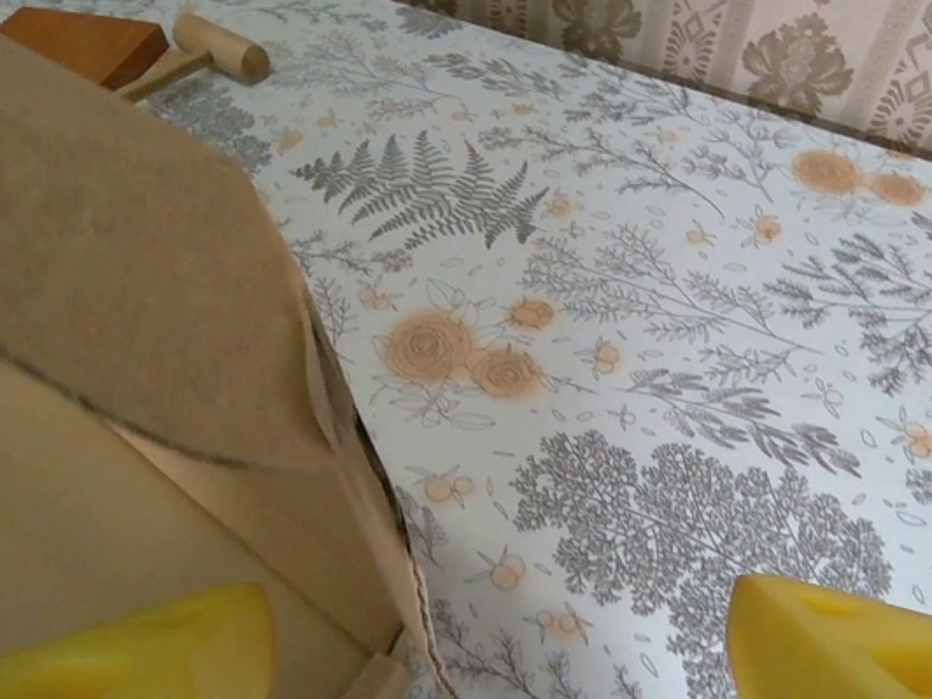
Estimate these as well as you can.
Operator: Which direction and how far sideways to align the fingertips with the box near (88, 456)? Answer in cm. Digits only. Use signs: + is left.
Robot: +18.5
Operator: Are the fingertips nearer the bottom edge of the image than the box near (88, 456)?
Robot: yes
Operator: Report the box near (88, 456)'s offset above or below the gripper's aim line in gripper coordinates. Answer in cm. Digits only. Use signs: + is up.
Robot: -10.3
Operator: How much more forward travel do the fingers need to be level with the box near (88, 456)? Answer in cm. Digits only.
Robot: 19.4
